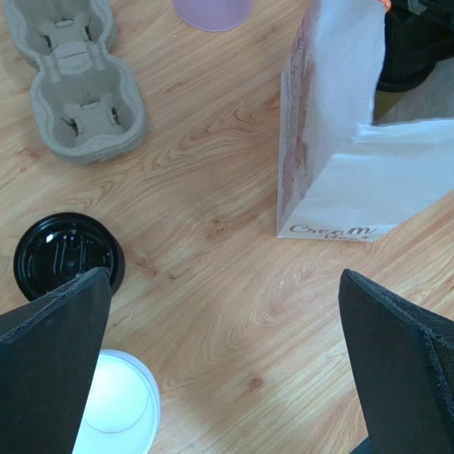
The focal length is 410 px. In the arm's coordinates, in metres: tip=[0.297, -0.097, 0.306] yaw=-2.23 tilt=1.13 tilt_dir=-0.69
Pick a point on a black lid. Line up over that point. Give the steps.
Black lid: pixel (68, 256)
Going straight down, the gripper lands at: (203, 319)
Offset right in the picture ≈ -0.123 m
Offset up in the picture ≈ 0.049 m
Picture right, in the arm's axes = (cos(yaw), sin(yaw)) = (cos(-2.23), sin(-2.23)) = (-0.612, -0.790)
Picture up, in the arm's axes = (-sin(yaw), cos(yaw)) = (0.790, -0.612)
Move = offset right · picture right + offset up · picture up = -0.123 · (-0.612, -0.790) + 0.049 · (0.790, -0.612) = (0.114, 0.067) m
Target = tip + move = (0.297, -0.097) + (0.114, 0.067) = (0.411, -0.030) m
Distance to move = √(0.114² + 0.067²) = 0.132 m
Lined up before moving (within 0.02 m)? 0.132 ≥ 0.02, so no
